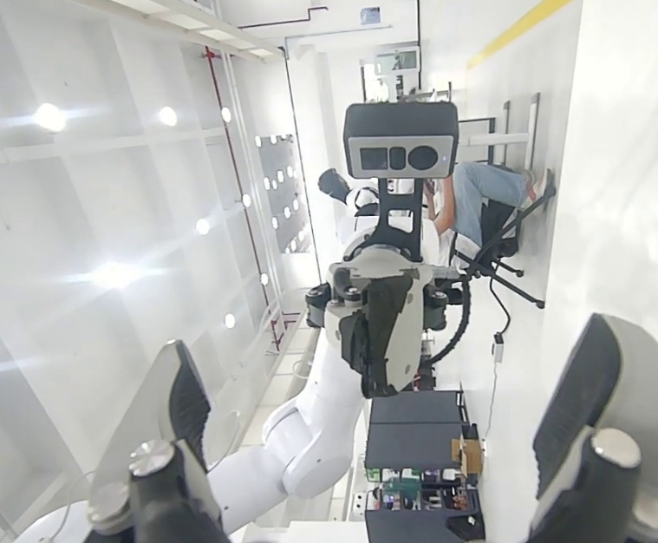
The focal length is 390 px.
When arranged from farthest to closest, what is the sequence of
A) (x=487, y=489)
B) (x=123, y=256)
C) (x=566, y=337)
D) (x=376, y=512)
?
(x=123, y=256) → (x=376, y=512) → (x=487, y=489) → (x=566, y=337)

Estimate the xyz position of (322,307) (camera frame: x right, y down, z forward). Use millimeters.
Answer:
(-2, 23, 230)

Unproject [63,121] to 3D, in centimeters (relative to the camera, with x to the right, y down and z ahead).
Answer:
(-253.8, -141.9, 435.0)

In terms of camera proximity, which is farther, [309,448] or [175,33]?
[175,33]

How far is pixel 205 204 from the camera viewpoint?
5941 millimetres

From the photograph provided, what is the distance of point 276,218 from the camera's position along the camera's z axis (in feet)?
23.137

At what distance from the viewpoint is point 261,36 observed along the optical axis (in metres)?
6.847

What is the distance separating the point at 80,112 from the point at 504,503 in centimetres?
562.9

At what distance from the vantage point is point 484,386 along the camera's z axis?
3797 millimetres

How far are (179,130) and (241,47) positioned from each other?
195.9 centimetres

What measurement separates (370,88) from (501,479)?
5892mm

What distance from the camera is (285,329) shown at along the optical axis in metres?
7.035

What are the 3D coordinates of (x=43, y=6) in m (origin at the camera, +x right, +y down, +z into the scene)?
(-2.645, -2.459, 4.366)

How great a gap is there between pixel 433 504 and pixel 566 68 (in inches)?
162.25

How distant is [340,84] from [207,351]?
465.5cm

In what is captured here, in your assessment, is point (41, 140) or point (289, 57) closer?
point (41, 140)

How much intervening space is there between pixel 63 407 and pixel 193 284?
2.120m

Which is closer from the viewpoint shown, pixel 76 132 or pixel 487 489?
pixel 487 489

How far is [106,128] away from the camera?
4765 mm

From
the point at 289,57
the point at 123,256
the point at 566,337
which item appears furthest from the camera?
the point at 289,57

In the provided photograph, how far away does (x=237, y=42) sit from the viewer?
6.461 metres

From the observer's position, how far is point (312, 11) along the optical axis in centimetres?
644.1

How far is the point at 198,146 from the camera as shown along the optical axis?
19.396 feet
